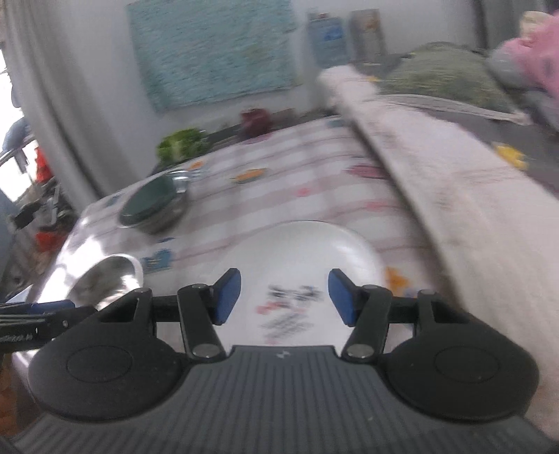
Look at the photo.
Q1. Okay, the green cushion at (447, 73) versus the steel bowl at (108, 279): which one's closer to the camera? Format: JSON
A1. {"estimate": "steel bowl"}

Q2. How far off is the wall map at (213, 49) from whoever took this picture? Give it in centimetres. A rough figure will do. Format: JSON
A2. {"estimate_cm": 176}

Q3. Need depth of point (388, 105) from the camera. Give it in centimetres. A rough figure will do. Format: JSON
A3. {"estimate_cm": 43}

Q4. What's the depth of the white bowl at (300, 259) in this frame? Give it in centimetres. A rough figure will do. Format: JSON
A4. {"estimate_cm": 28}

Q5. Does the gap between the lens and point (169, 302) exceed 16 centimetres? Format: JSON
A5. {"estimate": false}

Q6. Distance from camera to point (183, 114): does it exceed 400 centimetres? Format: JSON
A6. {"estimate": false}

